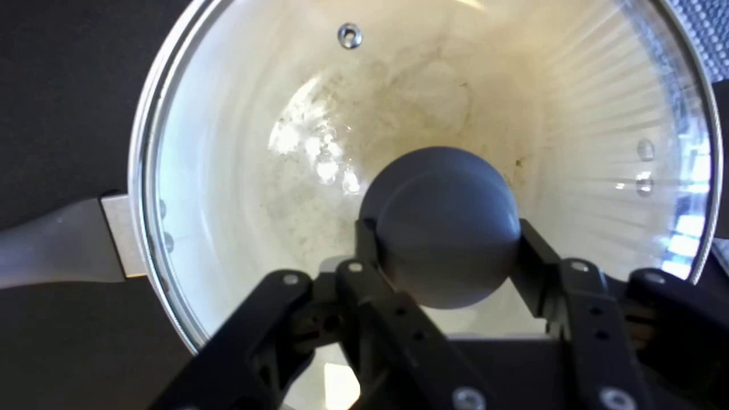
The z-distance from the camera to the dark knob at (x=444, y=210) is 149mm.
The distance from the camera to the point at (x=87, y=357) is 298mm.
The nearer to the camera, of the point at (x=82, y=172) and the point at (x=545, y=367), is the point at (x=545, y=367).
The scene depth at the point at (x=189, y=19) is 171mm.
